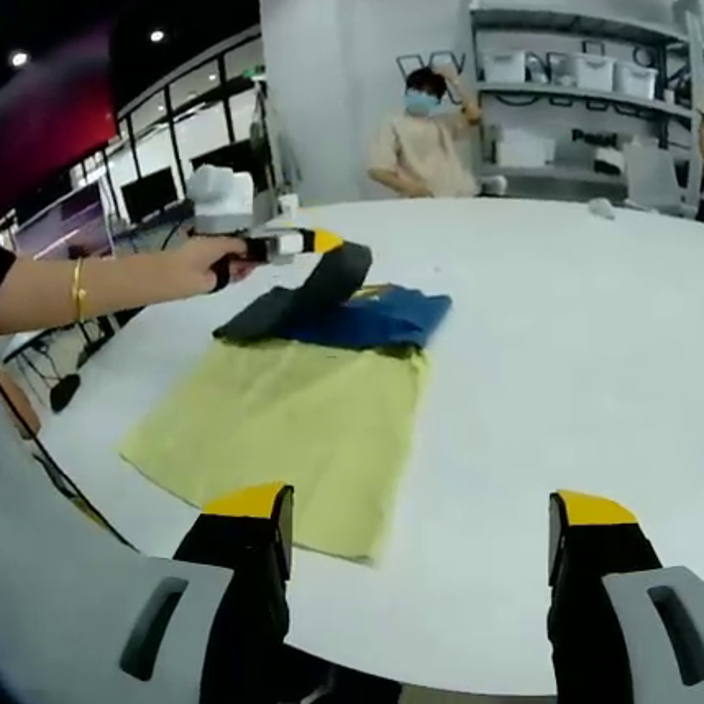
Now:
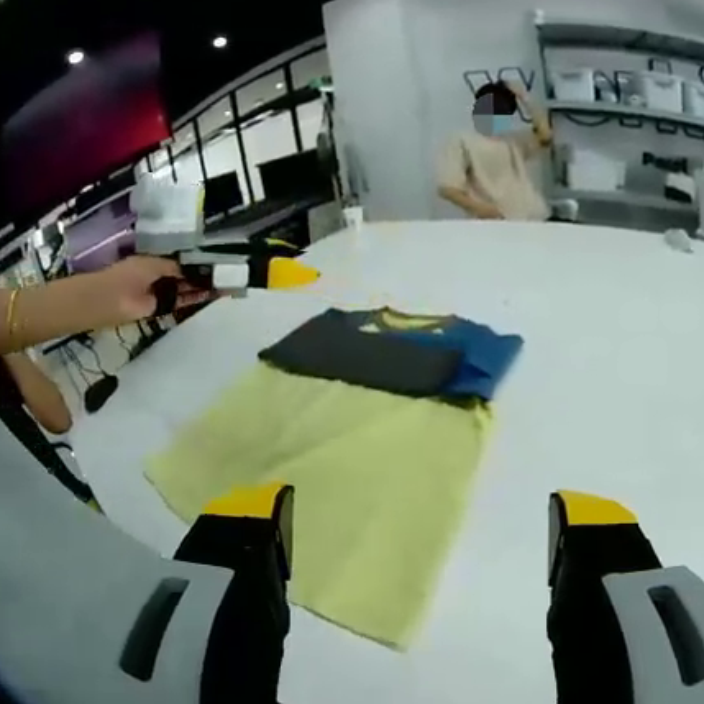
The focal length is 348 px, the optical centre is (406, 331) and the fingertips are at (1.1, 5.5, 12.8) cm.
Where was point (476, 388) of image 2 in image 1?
[411, 338]
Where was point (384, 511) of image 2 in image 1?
[342, 447]
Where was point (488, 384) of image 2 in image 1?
[421, 336]
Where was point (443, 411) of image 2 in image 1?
[385, 361]
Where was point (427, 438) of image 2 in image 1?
[372, 385]
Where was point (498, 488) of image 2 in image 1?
[437, 419]
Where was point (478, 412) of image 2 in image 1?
[414, 359]
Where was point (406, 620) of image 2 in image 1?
[371, 537]
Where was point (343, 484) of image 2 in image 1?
[304, 429]
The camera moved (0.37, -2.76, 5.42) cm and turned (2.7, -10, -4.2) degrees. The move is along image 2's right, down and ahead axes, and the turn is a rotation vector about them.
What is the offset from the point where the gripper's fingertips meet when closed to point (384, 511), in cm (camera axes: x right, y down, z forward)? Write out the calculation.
Match in image 1: (342, 447)
Lens distortion: too large to triangulate
Estimated depth ≈ 26.9 cm
Right of the camera ≈ -1.9 cm
Down from the camera ≈ 15.3 cm
Offset = (right, down, depth) - fingertips = (-1.9, 15.3, 26.9) - (1.1, 5.5, 12.8) = (-3.0, 9.8, 14.1) cm
Between the fingers? no
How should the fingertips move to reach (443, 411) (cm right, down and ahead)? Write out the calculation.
Match in image 1: (385, 361)
Lens distortion: small
With the camera's turn undone = (385, 361) rotated by (-2.7, 10, 4.2) degrees = (443, 378)
Disparity in y = 378 - 411 = -33 px
Pixels from centre = 378 - 331 = 47 px
Depth = (focal length * move down - pixels from centre * move ahead) / disparity = (348 * (-2.76) - 47 * 5.42) / (-33) = (-960.48 - 254.74) / (-33) = -1215.22 / (-33) = 36.8 cm
Right of the camera = (x - centre x) * depth / focal length = (443 - 406) * 36.8 / 348 = 3.9 cm
Down from the camera = (y - centre y) * depth / focal length = (411 - 331) * 36.8 / 348 = 8.5 cm
Offset = (right, down, depth) - fingertips = (3.9, 8.5, 36.8) - (1.1, 5.5, 12.8) = (2.8, 3.0, 24.0) cm
Between the fingers? no
